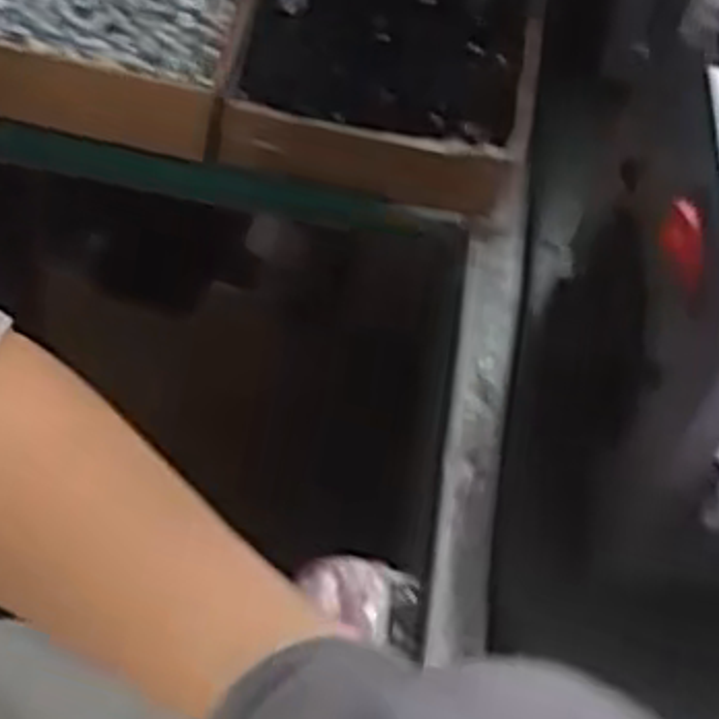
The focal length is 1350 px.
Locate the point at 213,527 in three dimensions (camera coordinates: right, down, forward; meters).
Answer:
(-0.046, 0.053, 0.425)

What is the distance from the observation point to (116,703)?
580mm

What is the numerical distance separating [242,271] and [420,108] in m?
0.493

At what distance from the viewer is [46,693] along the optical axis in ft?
1.838

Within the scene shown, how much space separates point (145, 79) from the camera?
1.884 ft

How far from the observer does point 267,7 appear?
2.009 feet

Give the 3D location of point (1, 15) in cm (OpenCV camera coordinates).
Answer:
(-16.2, -15.5, 59.2)

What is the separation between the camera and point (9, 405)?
0.445 meters

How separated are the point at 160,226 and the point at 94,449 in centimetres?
65.1

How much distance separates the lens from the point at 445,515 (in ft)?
1.808

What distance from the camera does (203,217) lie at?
3.498ft

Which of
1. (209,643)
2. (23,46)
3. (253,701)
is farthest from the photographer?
(23,46)

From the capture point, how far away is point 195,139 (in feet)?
1.956

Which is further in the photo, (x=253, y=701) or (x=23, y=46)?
(x=23, y=46)

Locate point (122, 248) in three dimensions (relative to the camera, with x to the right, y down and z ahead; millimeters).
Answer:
(-191, -89, 1075)

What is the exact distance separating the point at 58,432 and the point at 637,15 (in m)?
0.340

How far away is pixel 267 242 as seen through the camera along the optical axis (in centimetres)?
106.0

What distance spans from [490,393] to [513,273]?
66 millimetres

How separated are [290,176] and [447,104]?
3.05 inches

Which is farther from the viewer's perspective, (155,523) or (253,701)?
(155,523)

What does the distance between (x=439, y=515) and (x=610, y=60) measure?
242mm

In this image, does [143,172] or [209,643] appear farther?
[143,172]

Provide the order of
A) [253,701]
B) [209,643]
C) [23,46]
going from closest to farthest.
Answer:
[253,701], [209,643], [23,46]
